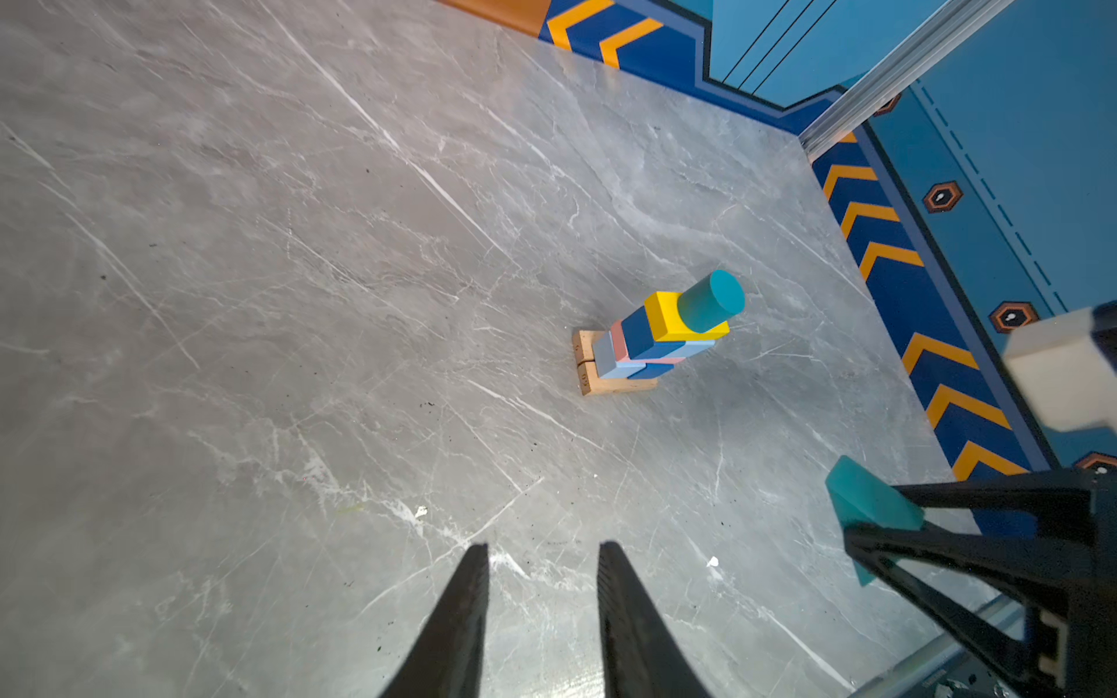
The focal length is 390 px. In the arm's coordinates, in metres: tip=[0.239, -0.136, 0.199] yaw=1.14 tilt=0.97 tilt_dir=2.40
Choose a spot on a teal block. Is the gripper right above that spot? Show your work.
Teal block: at (867, 500)
Going straight down, the gripper lands at: (419, 552)
Error right in the image ≈ 0.194 m
Error up in the image ≈ 0.021 m
Image right, in the arm's axes = (cos(yaw), sin(yaw)) = (cos(1.14), sin(1.14)) = (0.418, 0.909)
Image up, in the arm's axes = (-sin(yaw), cos(yaw)) = (-0.909, 0.418)
Move = error right × image right + error up × image up = 0.194 × (0.418, 0.909) + 0.021 × (-0.909, 0.418) = (0.062, 0.185) m
New position = tip + move = (0.239, -0.136) + (0.062, 0.185) = (0.301, 0.049) m
Length of the move = √(0.062² + 0.185²) = 0.195 m
Lined up (within 0.02 m)? 0.195 ≥ 0.02, so no
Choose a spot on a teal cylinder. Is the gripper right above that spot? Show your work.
Teal cylinder: at (711, 301)
Going straight down, the gripper lands at: (419, 552)
Error right in the image ≈ 0.144 m
Error up in the image ≈ 0.132 m
Image right, in the arm's axes = (cos(yaw), sin(yaw)) = (cos(1.14), sin(1.14)) = (0.418, 0.909)
Image up, in the arm's axes = (-sin(yaw), cos(yaw)) = (-0.909, 0.418)
Move = error right × image right + error up × image up = 0.144 × (0.418, 0.909) + 0.132 × (-0.909, 0.418) = (-0.060, 0.186) m
New position = tip + move = (0.239, -0.136) + (-0.060, 0.186) = (0.179, 0.050) m
Length of the move = √((-0.060)² + 0.186²) = 0.195 m
Lined up (within 0.02 m)? 0.195 ≥ 0.02, so no
